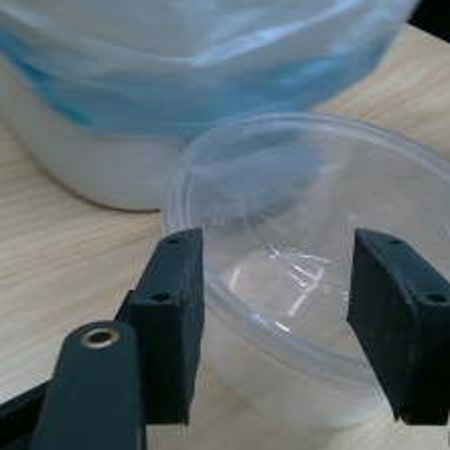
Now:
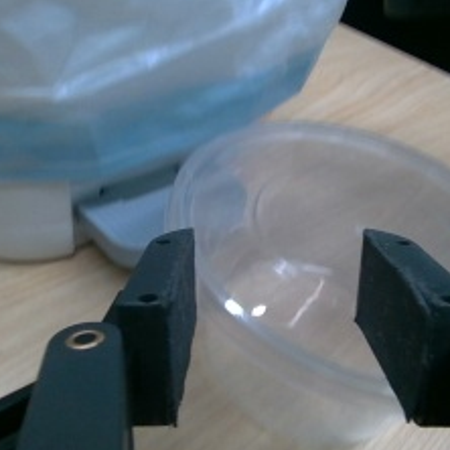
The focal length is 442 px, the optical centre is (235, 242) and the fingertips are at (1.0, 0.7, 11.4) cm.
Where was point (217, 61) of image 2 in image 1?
[317, 40]
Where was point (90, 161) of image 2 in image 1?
[205, 122]
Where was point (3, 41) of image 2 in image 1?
[166, 16]
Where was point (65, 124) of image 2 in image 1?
[194, 88]
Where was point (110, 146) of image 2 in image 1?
[222, 110]
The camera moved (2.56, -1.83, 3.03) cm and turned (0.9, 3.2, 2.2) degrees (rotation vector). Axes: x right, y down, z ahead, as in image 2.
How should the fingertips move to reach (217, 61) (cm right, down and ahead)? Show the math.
Match in image 1: (317, 40)
Lens distortion: small
With the camera's turn undone = (317, 40) rotated by (-0.9, -3.2, -2.2) degrees = (284, 47)
Parallax in x = 284 - 217 = 67 px
Pixels from centre = 284 - 235 = 49 px
Depth = (focal length × move right - pixels from centre × move ahead) / parallax = (442 × 2.56 - 49 × 3.03) / 67 = (1131.52 - 148.47) / 67 = 983.05 / 67 = 14.7 cm
Right of the camera = (x - centre x) × depth / focal length = (217 - 235) × 14.7 / 442 = -0.6 cm
Down from the camera = (y - centre y) × depth / focal length = (61 - 242) × 14.7 / 442 = -6.0 cm
Offset = (right, down, depth) - fingertips = (-0.6, -6.0, 14.7) - (1.0, 0.7, 11.4) = (-1.6, -6.7, 3.3) cm
Is that point where the fingertips would close? no
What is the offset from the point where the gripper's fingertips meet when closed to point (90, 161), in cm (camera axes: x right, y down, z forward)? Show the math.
Match in image 1: (205, 122)
Lens distortion: small
With the camera's turn undone = (205, 122) rotated by (-0.9, -3.2, -2.2) degrees = (176, 130)
Parallax in x = 176 - 90 = 86 px
Pixels from centre = 176 - 235 = -59 px
Depth = (focal length × move right - pixels from centre × move ahead) / parallax = (442 × 2.56 - (-59) × 3.03) / 86 = (1131.52 - (-178.77)) / 86 = 1310.29 / 86 = 15.2 cm
Right of the camera = (x - centre x) × depth / focal length = (90 - 235) × 15.2 / 442 = -5.0 cm
Down from the camera = (y - centre y) × depth / focal length = (161 - 242) × 15.2 / 442 = -2.8 cm
Offset = (right, down, depth) - fingertips = (-5.0, -2.8, 15.2) - (1.0, 0.7, 11.4) = (-6.0, -3.5, 3.8) cm
Is that point where the fingertips would close? no
